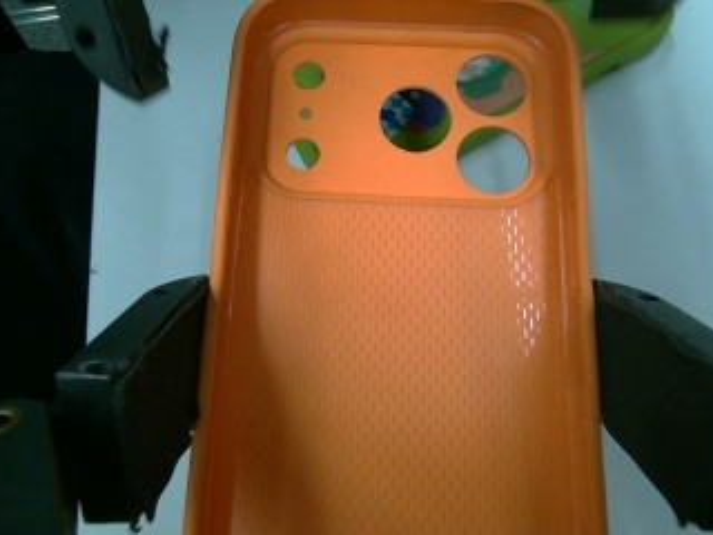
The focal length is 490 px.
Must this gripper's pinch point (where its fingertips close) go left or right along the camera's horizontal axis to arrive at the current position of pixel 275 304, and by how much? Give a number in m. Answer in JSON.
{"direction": "left", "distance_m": 0.021}

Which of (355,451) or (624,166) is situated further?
(624,166)

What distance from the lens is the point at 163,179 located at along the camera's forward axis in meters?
0.184

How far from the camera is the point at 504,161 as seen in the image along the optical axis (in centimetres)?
17.8

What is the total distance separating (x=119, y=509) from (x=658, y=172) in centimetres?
19.0

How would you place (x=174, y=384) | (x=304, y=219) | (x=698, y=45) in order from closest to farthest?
(x=174, y=384)
(x=304, y=219)
(x=698, y=45)

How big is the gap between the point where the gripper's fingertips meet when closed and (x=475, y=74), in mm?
108

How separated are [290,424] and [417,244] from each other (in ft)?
0.127

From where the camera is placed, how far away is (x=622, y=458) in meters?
0.146

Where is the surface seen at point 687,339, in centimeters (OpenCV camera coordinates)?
(4.4, 1.0, 6.5)

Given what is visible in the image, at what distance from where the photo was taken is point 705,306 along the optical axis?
158mm

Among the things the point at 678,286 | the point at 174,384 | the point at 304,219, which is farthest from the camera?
the point at 678,286

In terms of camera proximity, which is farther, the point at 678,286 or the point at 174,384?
the point at 678,286

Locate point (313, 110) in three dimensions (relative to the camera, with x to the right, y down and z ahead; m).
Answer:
(-0.009, -0.031, 0.095)

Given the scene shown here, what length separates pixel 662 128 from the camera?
17.9 cm

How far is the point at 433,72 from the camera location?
0.098 metres

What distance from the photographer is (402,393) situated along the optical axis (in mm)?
82

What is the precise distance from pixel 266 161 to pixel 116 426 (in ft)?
0.182

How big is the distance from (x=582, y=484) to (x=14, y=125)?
0.319 meters

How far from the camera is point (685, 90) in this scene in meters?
0.183

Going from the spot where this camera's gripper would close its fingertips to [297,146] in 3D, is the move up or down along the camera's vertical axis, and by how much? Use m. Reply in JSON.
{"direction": "up", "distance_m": 0.033}

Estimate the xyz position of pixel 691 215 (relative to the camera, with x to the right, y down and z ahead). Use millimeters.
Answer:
(116, -18, 168)

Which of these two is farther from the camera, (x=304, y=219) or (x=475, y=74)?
(x=475, y=74)

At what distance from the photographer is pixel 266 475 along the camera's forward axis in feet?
0.255

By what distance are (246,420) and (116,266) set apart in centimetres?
12.0

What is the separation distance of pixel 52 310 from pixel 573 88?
0.257 meters

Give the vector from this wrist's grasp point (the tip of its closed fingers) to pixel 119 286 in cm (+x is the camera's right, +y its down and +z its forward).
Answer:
(-9.2, -0.2, 5.9)
